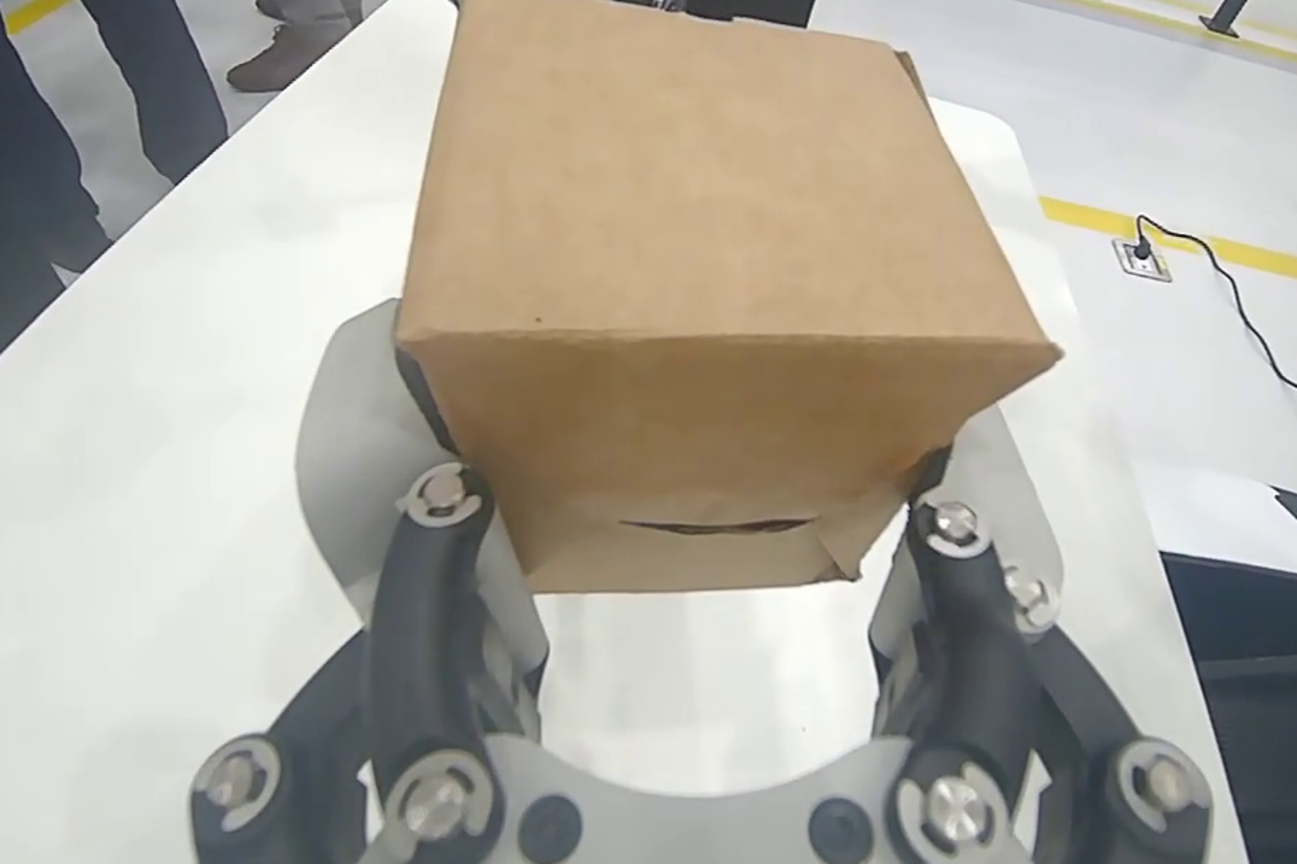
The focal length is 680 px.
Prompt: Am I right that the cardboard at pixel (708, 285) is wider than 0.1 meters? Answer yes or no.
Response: No

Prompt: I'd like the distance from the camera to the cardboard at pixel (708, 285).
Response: Around 8.0 centimeters

